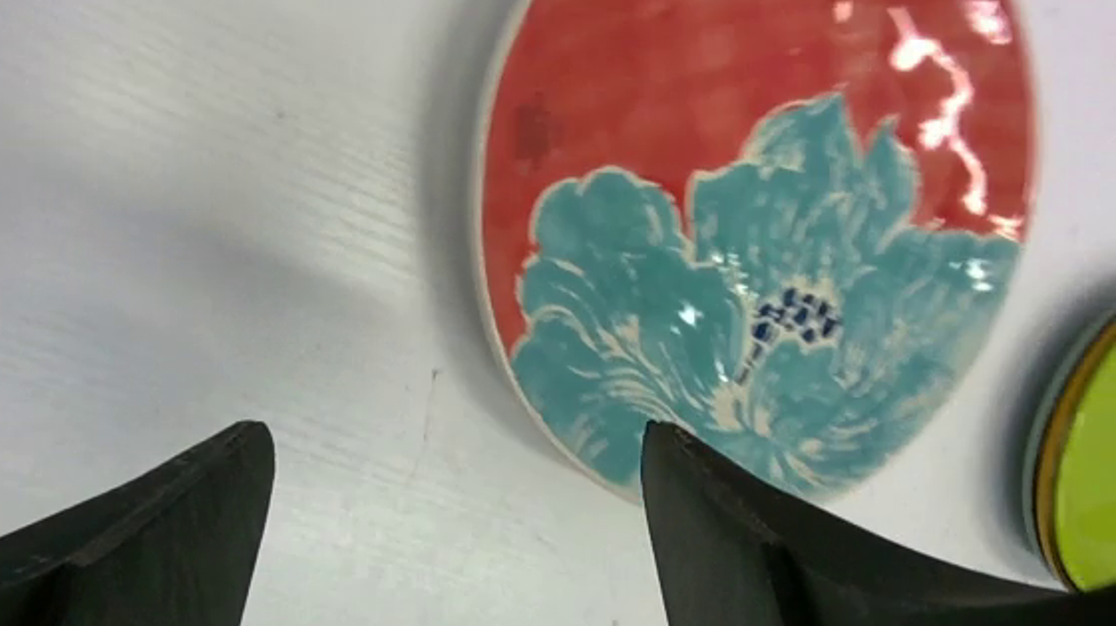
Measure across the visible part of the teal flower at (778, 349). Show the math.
Physical size ≈ 12.2 cm
Opposite edges: (719, 172), (826, 494)
Size in the image = √((826 - 719)² + (494 - 172)²) = 339 px
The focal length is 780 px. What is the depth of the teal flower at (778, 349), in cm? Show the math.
Distance from the camera = focal length × physical size / size in the image = 780 × 12.2 / 339 = 28.1 cm
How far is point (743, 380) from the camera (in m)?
0.269
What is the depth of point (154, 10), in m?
0.198
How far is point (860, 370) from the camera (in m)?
0.282
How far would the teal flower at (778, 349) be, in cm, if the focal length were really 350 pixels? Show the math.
Distance from the camera = focal length × physical size / size in the image = 350 × 12.2 / 339 = 12.6 cm
